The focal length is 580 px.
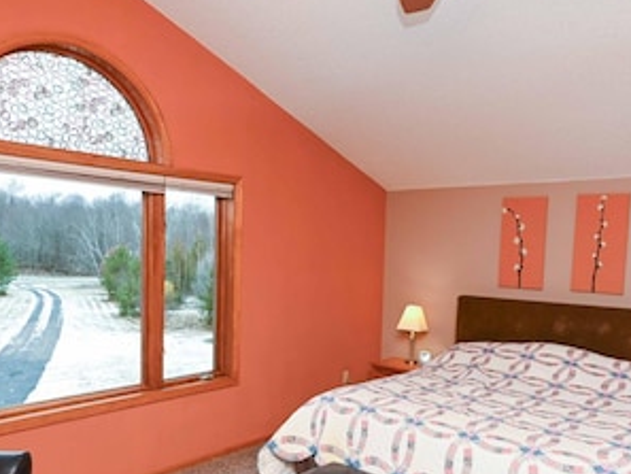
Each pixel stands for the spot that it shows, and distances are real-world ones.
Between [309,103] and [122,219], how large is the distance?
1572mm

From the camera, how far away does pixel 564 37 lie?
296 centimetres

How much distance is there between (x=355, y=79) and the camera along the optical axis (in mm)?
3852

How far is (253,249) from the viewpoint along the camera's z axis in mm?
4257

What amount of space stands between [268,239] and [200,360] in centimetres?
101

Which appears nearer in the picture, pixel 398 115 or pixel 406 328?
pixel 398 115

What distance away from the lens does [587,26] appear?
2853 mm

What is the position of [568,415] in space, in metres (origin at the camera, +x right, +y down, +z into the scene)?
(1.36, 0.96, 3.02)

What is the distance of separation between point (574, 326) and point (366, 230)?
1.93 metres

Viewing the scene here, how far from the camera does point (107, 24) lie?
3525 millimetres

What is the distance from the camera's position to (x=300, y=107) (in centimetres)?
442

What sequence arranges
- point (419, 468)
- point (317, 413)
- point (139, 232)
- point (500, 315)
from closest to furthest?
point (419, 468), point (317, 413), point (139, 232), point (500, 315)

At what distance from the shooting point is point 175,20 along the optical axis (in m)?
3.83

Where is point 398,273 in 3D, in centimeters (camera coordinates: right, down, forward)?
(78, 35, 539)

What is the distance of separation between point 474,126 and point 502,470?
2388mm

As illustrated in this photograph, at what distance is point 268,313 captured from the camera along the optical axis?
14.4 feet

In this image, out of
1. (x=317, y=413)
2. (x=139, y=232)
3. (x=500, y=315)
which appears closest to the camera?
(x=317, y=413)

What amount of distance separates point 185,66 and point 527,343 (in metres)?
3.10

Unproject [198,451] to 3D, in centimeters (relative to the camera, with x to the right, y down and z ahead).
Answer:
(-81, 150, 396)

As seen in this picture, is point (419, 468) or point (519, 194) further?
point (519, 194)

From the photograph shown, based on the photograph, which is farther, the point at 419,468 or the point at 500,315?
the point at 500,315

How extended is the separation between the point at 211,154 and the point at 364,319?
2175 mm

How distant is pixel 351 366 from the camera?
5172mm
